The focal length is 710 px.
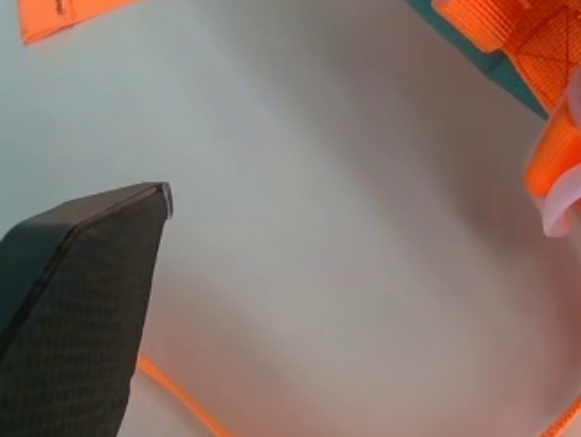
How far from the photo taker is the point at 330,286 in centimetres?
17.4

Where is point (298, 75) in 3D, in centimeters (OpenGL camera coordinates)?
(0.3, 4.2, -20.4)

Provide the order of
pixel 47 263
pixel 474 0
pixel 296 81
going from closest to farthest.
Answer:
pixel 47 263 < pixel 474 0 < pixel 296 81

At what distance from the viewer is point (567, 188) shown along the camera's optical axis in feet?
0.435

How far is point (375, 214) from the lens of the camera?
180 mm

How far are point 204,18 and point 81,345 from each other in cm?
16.4

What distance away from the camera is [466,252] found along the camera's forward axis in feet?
0.552

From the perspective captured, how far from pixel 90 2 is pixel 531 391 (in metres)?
0.180

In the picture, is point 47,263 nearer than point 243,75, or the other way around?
point 47,263

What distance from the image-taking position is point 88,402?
77 millimetres

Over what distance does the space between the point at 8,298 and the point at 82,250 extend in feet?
0.034

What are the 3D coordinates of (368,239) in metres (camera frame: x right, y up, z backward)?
(0.020, -0.005, -0.177)

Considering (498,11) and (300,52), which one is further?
(300,52)

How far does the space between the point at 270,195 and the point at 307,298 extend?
32 mm

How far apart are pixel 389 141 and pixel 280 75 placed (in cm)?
4.0

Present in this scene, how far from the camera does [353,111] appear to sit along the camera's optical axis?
0.637 feet

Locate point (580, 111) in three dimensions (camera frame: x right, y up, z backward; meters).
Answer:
(0.056, 0.021, -0.129)

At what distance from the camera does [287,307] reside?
17.3 cm

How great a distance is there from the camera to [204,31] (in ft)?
0.718

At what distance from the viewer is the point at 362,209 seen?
181mm

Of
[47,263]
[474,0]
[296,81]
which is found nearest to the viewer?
[47,263]

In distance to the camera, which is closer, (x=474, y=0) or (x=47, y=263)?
(x=47, y=263)

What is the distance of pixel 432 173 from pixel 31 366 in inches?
5.16
